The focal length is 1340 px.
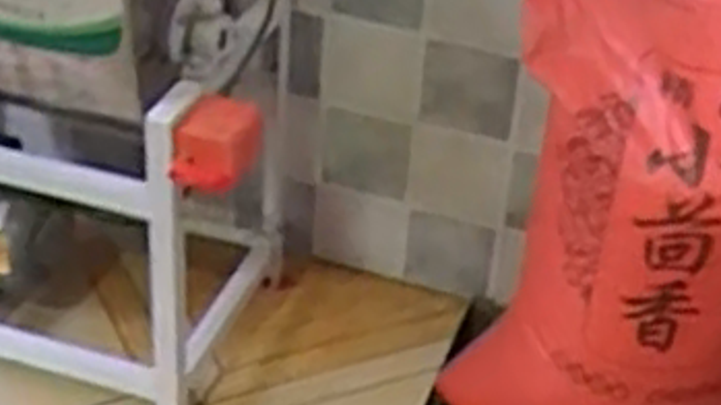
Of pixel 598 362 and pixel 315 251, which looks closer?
pixel 598 362

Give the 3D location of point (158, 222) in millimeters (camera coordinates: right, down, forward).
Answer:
(-249, 24, 1646)

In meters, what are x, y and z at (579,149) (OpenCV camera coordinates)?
(0.260, -0.062, 1.592)

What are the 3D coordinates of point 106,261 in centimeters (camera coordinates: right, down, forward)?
(-34.8, 8.1, 183.2)

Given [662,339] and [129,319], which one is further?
[129,319]

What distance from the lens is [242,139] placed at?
5.155ft

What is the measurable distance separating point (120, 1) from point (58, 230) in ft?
1.222

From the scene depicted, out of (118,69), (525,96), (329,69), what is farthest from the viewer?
(329,69)

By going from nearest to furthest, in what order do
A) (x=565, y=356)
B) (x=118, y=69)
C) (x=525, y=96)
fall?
(x=118, y=69) < (x=565, y=356) < (x=525, y=96)

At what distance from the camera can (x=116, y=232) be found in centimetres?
177.9

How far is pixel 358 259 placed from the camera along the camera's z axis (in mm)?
2074

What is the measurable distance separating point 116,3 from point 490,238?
27.83 inches

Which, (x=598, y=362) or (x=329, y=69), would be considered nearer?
(x=598, y=362)

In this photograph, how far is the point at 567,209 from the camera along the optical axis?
1.629 metres

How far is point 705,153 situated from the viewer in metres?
1.519

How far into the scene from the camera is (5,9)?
1517 millimetres

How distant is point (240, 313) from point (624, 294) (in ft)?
1.980

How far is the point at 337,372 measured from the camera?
6.305 ft

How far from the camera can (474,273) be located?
2046 millimetres

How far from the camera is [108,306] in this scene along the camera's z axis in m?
1.883

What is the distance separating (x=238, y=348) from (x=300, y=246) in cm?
27.7

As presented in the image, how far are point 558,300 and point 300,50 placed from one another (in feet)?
1.965

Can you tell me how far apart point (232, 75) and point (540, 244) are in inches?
17.70
